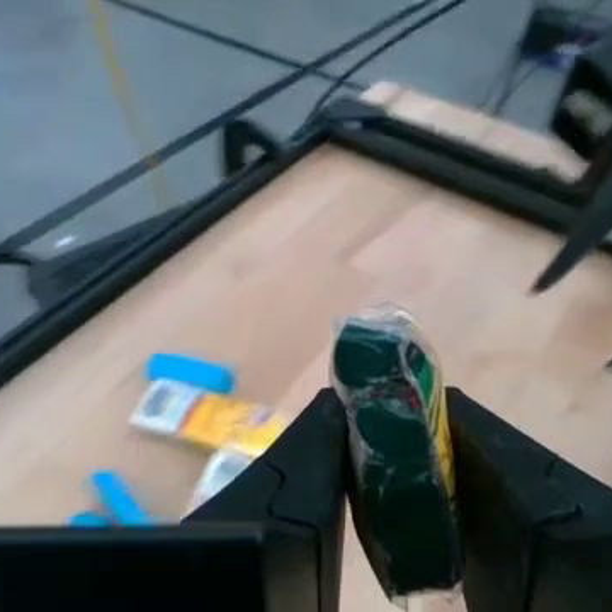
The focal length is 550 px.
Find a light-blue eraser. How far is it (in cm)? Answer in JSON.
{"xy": [181, 368], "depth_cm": 37.6}
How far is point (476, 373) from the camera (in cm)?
40.6
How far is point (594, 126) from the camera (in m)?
0.258
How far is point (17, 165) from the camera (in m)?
1.994
